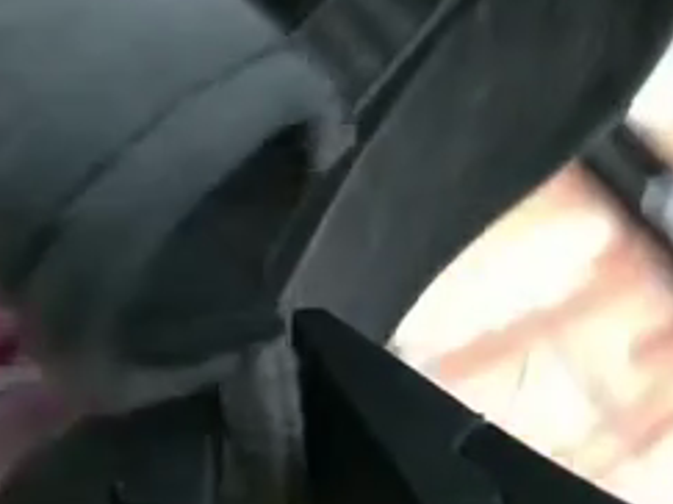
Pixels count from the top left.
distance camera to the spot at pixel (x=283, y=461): 9.3 centimetres
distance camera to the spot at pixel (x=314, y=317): 10.5 centimetres
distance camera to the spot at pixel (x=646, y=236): 66.2 centimetres
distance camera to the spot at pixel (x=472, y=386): 51.1 centimetres
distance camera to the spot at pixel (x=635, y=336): 59.4 centimetres
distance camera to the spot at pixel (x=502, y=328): 54.8 centimetres
